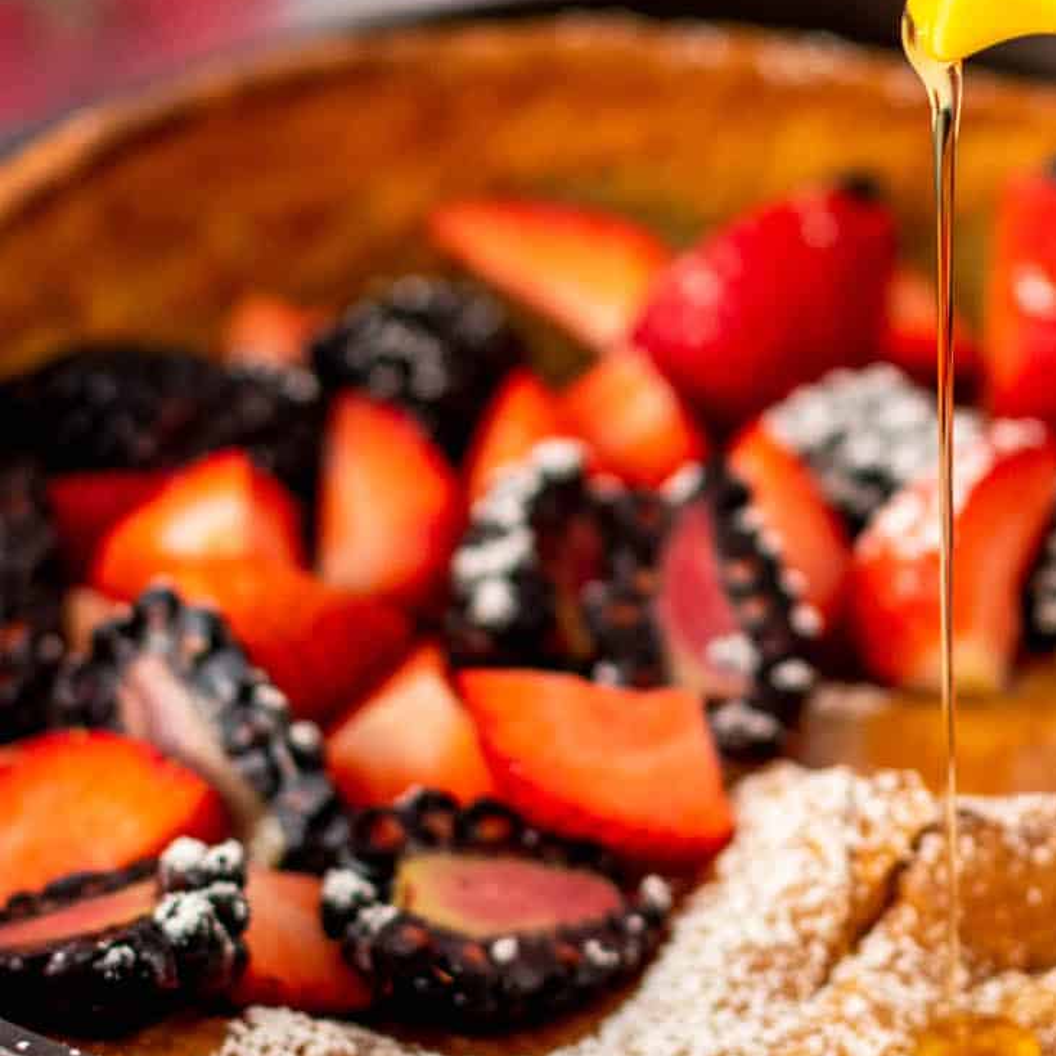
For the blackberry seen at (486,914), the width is 1.8 cm.
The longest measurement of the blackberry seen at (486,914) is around 2.7 cm.
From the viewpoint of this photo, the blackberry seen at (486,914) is 35.6 cm away.
